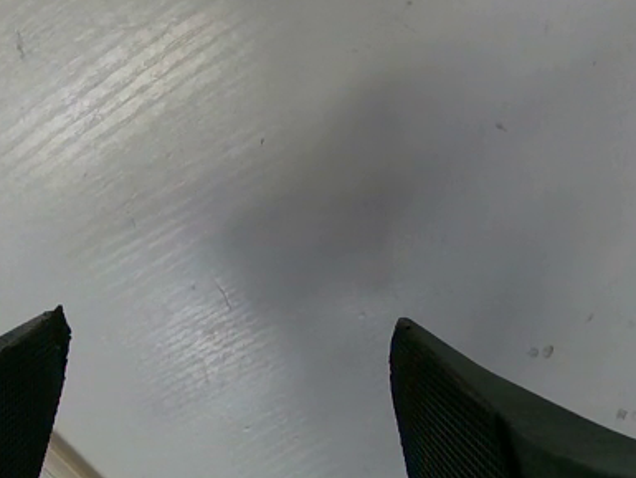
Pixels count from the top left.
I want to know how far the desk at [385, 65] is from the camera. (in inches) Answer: approx. 8.6 inches
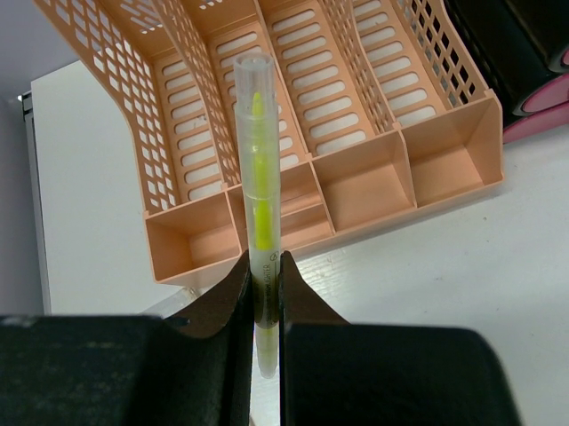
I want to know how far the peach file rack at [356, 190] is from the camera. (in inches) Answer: approx. 13.9 inches
